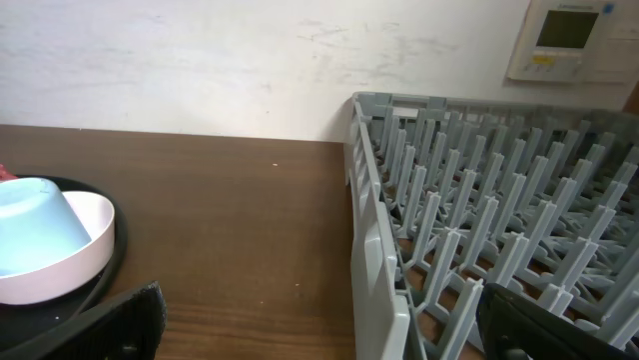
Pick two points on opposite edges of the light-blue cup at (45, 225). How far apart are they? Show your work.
Actual span ≈ 7.4 cm
Edges: (45, 179), (45, 266)
Span in the image = 266 - 179 = 87 px
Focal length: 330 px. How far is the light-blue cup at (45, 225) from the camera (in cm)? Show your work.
Depth = focal length · actual span / span in the image = 330 · 7.4 / 87 = 28.1 cm
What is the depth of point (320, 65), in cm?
55.3
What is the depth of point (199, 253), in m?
0.347
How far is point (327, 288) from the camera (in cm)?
31.5
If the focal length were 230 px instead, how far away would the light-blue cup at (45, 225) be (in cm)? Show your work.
Depth = focal length · actual span / span in the image = 230 · 7.4 / 87 = 19.6 cm
